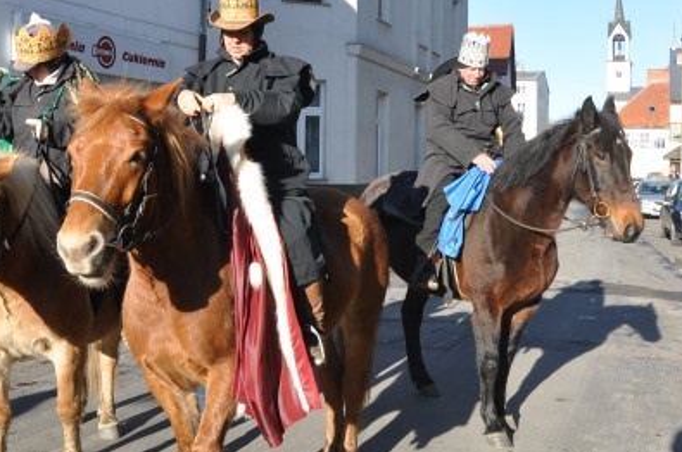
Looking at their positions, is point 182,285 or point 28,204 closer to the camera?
point 182,285

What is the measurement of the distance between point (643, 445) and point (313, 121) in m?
15.2

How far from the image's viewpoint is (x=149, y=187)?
3121mm

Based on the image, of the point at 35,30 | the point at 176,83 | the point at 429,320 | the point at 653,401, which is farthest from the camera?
the point at 429,320

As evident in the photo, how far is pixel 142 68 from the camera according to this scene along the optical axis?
13213mm

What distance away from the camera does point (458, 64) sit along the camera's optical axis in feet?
20.9

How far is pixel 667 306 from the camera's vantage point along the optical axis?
11859 millimetres

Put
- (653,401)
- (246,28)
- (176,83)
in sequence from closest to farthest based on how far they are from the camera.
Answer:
(176,83), (246,28), (653,401)

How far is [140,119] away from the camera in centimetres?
314

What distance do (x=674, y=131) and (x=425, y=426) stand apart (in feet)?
215

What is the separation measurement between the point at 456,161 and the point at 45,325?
337 cm

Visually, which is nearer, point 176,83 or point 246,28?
point 176,83

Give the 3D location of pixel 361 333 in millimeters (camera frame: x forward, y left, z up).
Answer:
(5221, -122, -652)

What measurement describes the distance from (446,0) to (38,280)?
1076 inches

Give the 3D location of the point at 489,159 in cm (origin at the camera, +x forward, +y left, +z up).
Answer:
(606, -105, 47)

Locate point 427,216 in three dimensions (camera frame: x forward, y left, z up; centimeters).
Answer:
(640, -64, 7)

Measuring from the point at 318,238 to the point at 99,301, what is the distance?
1.42m

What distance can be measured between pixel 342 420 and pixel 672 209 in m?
19.3

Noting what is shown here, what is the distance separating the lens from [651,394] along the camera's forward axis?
22.9 feet

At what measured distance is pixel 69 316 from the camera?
447 cm

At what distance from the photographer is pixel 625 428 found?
6.02m

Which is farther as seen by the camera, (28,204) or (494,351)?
(494,351)

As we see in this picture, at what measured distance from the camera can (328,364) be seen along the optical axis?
492cm
